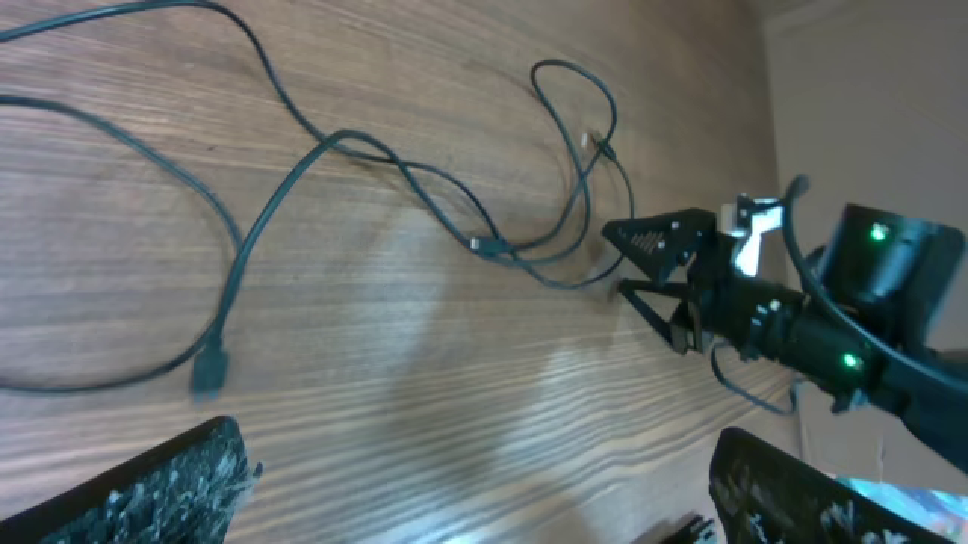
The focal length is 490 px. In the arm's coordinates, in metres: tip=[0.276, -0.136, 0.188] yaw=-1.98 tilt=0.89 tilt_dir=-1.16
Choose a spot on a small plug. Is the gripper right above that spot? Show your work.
Small plug: at (209, 367)
Going straight down, the gripper lands at: (221, 380)
Gap right in the picture ≈ -0.006 m
Gap up in the picture ≈ 0.006 m
Picture right, in the arm's axes = (cos(yaw), sin(yaw)) = (cos(-1.98), sin(-1.98)) = (-0.398, -0.917)
Picture up, in the arm's axes = (-sin(yaw), cos(yaw)) = (0.917, -0.398)
Move = gap right × picture right + gap up × picture up = -0.006 × (-0.398, -0.917) + 0.006 × (0.917, -0.398) = (0.008, 0.003) m
Goal = tip + move = (0.276, -0.136) + (0.008, 0.003) = (0.284, -0.133) m
Length of the move = √(0.008² + 0.003²) = 0.009 m
Lined up (within 0.02 m)? 0.009 < 0.02, so yes
